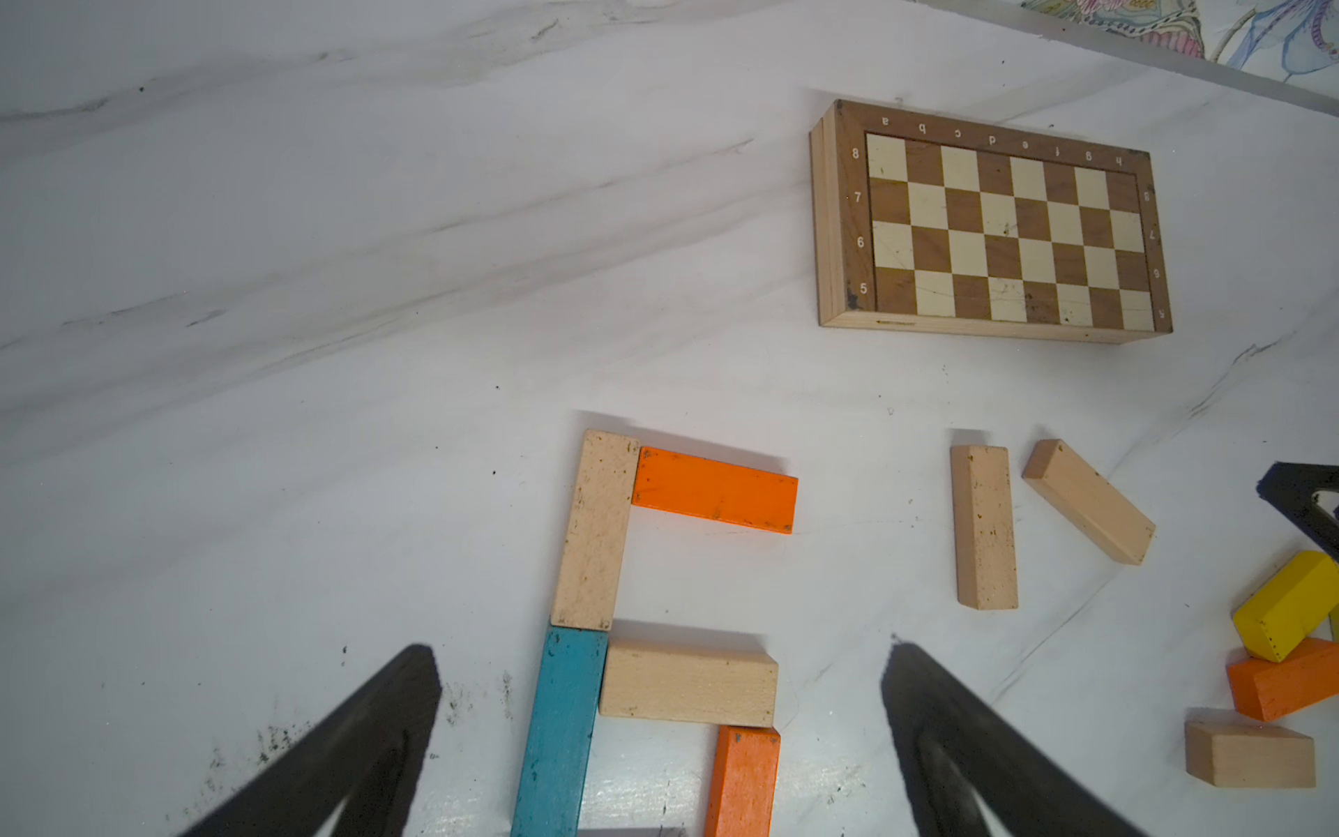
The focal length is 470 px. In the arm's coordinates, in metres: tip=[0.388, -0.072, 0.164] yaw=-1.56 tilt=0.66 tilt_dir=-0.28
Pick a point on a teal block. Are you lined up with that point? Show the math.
Teal block: pixel (551, 777)
Spot straight below the gripper: (604, 564)
Offset right in the picture ≈ -0.023 m
Offset up in the picture ≈ -0.087 m
Picture right, in the arm's axes = (cos(yaw), sin(yaw)) = (cos(-1.56), sin(-1.56)) = (0.011, -1.000)
Picture up, in the arm's axes = (-sin(yaw), cos(yaw)) = (1.000, 0.011)
Move = offset right × picture right + offset up × picture up = -0.023 × (0.011, -1.000) + (-0.087) × (1.000, 0.011) = (-0.087, 0.022) m
New position = tip + move = (0.388, -0.072) + (-0.087, 0.022) = (0.301, -0.050) m
Distance to move = √((-0.087)² + 0.022²) = 0.090 m
Lined up (within 0.02 m)? 0.090 ≥ 0.02, so no
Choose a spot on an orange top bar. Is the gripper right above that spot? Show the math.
Orange top bar: pixel (694, 486)
Spot straight below the gripper: (604, 564)
Offset right in the picture ≈ 0.046 m
Offset up in the picture ≈ 0.036 m
Picture right, in the arm's axes = (cos(yaw), sin(yaw)) = (cos(-1.56), sin(-1.56)) = (0.011, -1.000)
Picture up, in the arm's axes = (-sin(yaw), cos(yaw)) = (1.000, 0.011)
Move = offset right × picture right + offset up × picture up = 0.046 × (0.011, -1.000) + 0.036 × (1.000, 0.011) = (0.037, -0.046) m
New position = tip + move = (0.388, -0.072) + (0.037, -0.046) = (0.425, -0.118) m
Distance to move = √(0.037² + (-0.046)²) = 0.059 m
Lined up (within 0.02 m)? 0.059 ≥ 0.02, so no
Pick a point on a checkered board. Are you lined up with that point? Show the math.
Checkered board: pixel (987, 231)
Spot straight below the gripper: (604, 564)
Offset right in the picture ≈ 0.229 m
Offset up in the picture ≈ 0.178 m
Picture right, in the arm's axes = (cos(yaw), sin(yaw)) = (cos(-1.56), sin(-1.56)) = (0.011, -1.000)
Picture up, in the arm's axes = (-sin(yaw), cos(yaw)) = (1.000, 0.011)
Move = offset right × picture right + offset up × picture up = 0.229 × (0.011, -1.000) + 0.178 × (1.000, 0.011) = (0.181, -0.227) m
New position = tip + move = (0.388, -0.072) + (0.181, -0.227) = (0.569, -0.299) m
Distance to move = √(0.181² + (-0.227)²) = 0.290 m
Lined up (within 0.02 m)? 0.290 ≥ 0.02, so no
